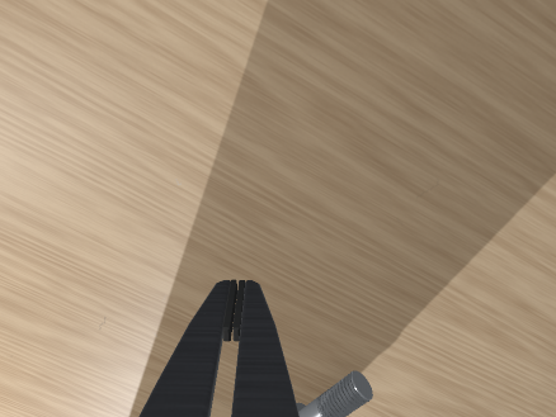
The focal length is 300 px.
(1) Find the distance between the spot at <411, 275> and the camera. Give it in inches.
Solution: 4.6 in.
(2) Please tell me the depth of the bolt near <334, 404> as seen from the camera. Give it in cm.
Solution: 13.1 cm.
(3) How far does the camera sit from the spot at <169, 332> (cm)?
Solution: 13.5 cm.
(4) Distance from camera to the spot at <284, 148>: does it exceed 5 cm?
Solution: Yes.
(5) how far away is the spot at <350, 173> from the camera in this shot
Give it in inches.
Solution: 4.0 in.
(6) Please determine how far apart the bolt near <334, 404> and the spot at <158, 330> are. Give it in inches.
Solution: 3.3 in.
